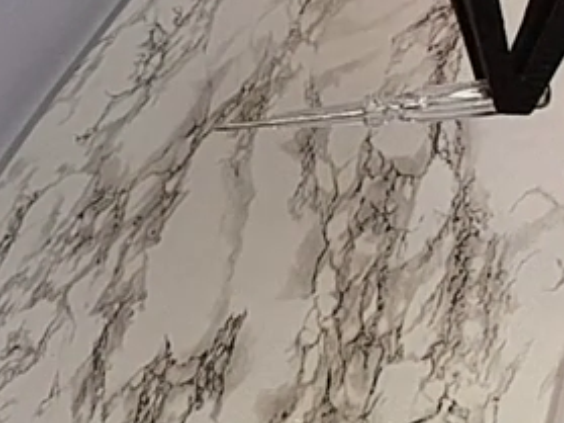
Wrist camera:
Of the two, the spot at (134, 300) and the spot at (21, 41), the farther is the spot at (21, 41).
The spot at (360, 168) has a depth from the camera of 468 mm.
The camera is separated from the spot at (320, 328) by 415 mm.
Between the spot at (209, 260) and the spot at (21, 41), the distance is 341 mm.
Looking through the camera, the spot at (209, 260) is about 474 mm away.
The distance between the lens and the spot at (253, 347) is 425 mm.
Seen from the camera, the spot at (296, 171) lies at a depth of 487 mm.
